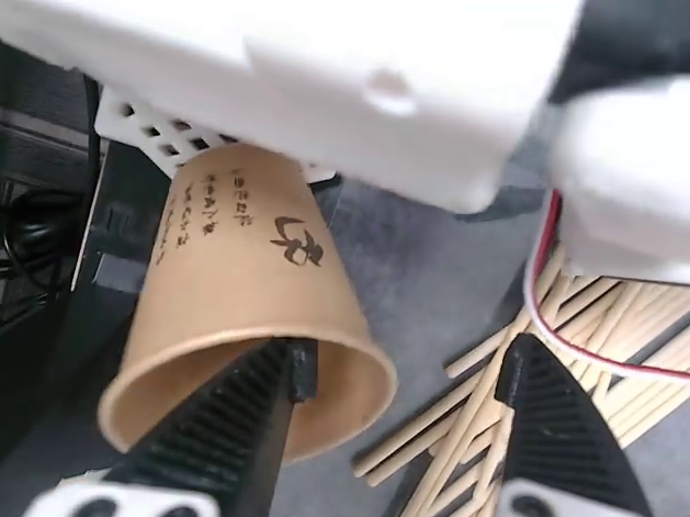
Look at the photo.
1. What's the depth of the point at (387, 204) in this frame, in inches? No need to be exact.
about 8 in
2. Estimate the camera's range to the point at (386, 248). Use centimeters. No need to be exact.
about 21 cm
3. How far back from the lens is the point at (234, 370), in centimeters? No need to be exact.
about 11 cm
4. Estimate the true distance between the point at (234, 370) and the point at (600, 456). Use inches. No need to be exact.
about 3 in
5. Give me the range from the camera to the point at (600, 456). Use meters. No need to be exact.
about 0.08 m
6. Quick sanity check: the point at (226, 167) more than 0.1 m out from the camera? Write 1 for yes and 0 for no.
1
